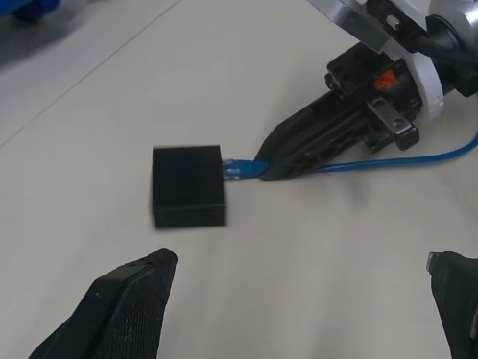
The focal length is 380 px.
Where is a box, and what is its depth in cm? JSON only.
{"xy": [186, 184], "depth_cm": 23.7}
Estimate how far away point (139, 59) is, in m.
0.35
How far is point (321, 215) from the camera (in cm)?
24.1
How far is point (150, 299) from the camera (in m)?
0.09
